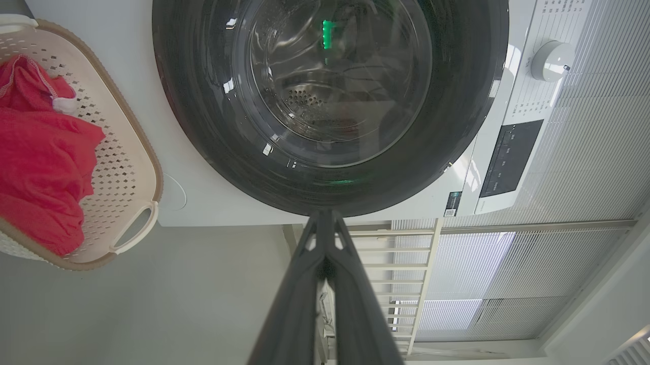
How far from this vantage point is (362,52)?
386 mm

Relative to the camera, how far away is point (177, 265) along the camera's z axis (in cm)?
65.5

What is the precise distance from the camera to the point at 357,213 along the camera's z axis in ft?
1.484

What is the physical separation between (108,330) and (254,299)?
740 millimetres

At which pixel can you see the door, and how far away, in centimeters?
(456, 126), 36.4 centimeters

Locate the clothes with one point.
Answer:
(40, 167)

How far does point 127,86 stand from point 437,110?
0.489 meters

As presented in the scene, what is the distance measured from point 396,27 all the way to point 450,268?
1.738m

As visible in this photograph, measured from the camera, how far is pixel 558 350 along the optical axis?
1.919 m

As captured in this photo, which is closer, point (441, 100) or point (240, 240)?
point (441, 100)

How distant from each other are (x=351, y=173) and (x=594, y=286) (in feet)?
7.691

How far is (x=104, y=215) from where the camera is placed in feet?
1.264

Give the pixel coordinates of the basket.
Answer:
[127,146]

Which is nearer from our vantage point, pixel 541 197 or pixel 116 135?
pixel 116 135

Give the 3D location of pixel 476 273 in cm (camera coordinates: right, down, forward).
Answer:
(104.1, 67.1, 168.7)

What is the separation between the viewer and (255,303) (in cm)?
113.8

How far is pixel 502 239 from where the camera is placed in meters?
1.497

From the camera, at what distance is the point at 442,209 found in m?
0.500

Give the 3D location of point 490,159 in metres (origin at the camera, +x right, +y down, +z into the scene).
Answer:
(0.292, -0.030, 0.434)
